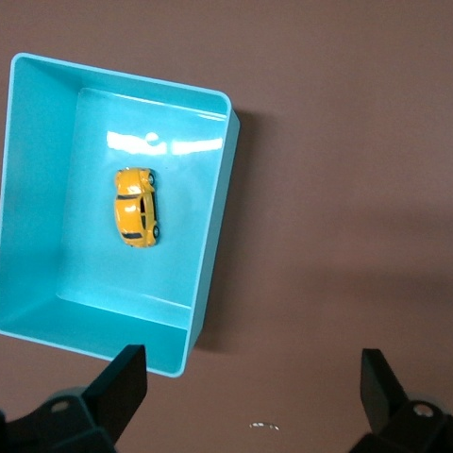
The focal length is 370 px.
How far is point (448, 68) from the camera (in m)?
0.44
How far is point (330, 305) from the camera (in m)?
0.49
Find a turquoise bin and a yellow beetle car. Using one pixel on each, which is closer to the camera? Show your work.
Turquoise bin: pixel (74, 290), depth ≈ 52.2 cm
Yellow beetle car: pixel (135, 200), depth ≈ 45.9 cm
Depths: 45.9 < 52.2
Closer: yellow beetle car
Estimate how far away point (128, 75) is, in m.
0.37
